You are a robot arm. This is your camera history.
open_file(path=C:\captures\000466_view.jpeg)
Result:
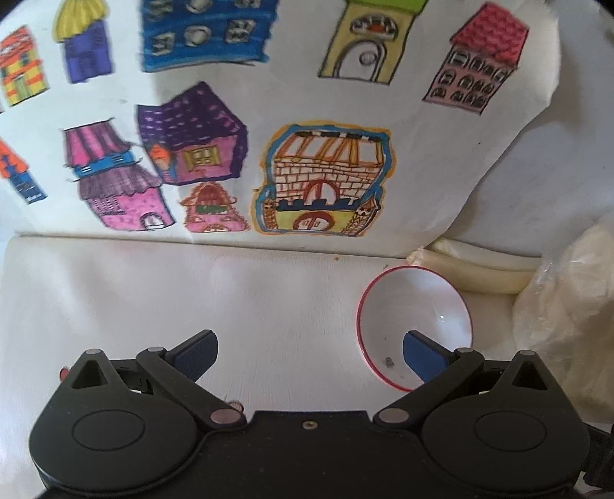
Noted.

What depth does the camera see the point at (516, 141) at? 12.6 cm
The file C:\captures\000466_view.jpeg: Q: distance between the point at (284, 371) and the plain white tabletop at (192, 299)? 8.5 cm
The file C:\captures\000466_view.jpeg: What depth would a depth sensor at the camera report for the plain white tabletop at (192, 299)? 20.0 cm
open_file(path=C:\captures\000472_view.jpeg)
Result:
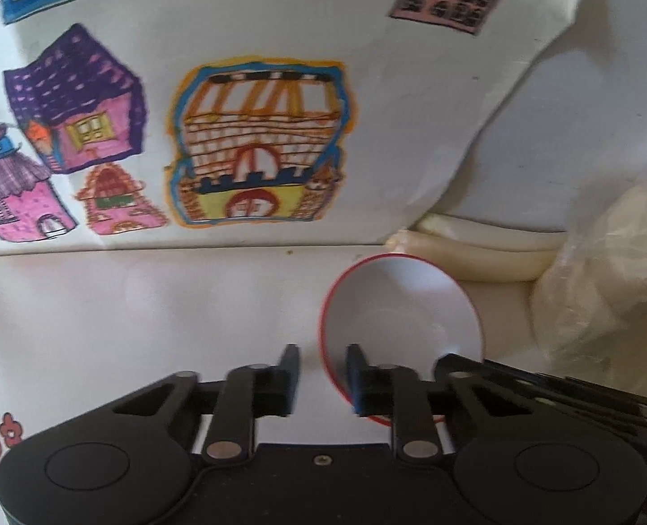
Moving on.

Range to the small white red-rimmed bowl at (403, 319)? 18.2 cm
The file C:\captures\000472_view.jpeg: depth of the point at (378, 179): 16.3 cm
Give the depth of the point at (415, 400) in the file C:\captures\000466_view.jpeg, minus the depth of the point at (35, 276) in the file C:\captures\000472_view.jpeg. -8.9 cm
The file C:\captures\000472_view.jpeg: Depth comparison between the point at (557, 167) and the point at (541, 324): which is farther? the point at (541, 324)
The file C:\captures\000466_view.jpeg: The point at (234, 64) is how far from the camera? 9.8 cm
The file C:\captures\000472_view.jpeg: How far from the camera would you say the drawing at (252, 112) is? 11.9 cm
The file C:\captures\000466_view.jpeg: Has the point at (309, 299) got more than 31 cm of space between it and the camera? no
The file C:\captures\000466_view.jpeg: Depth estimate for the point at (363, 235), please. 21.0 cm
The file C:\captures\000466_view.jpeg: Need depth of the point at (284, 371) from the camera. 18.8 cm
